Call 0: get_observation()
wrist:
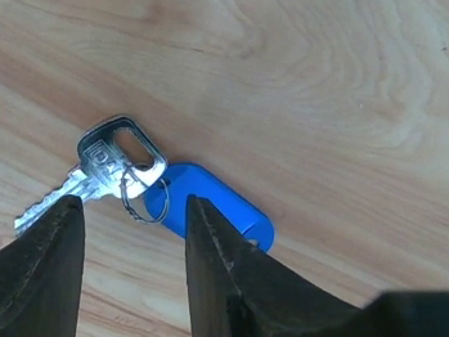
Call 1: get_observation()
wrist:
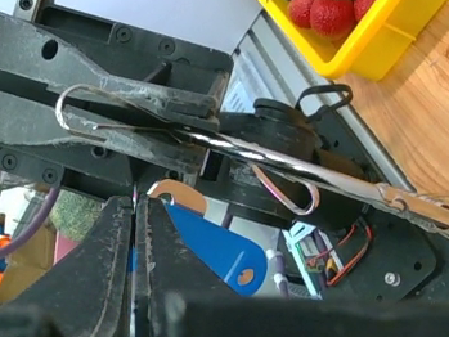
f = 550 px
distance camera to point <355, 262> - 468 mm
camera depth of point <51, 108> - 185 mm
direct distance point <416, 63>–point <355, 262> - 171 mm
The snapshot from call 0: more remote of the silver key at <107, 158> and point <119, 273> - Point <119, 273>
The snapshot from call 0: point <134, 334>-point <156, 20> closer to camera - Point <156, 20>
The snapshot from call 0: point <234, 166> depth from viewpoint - 170 mm
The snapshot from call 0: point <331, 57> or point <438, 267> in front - Point <331, 57>
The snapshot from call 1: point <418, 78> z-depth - 480 mm
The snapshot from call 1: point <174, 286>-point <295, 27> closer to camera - Point <174, 286>
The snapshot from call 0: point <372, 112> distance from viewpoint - 171 mm
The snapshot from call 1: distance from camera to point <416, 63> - 485 mm
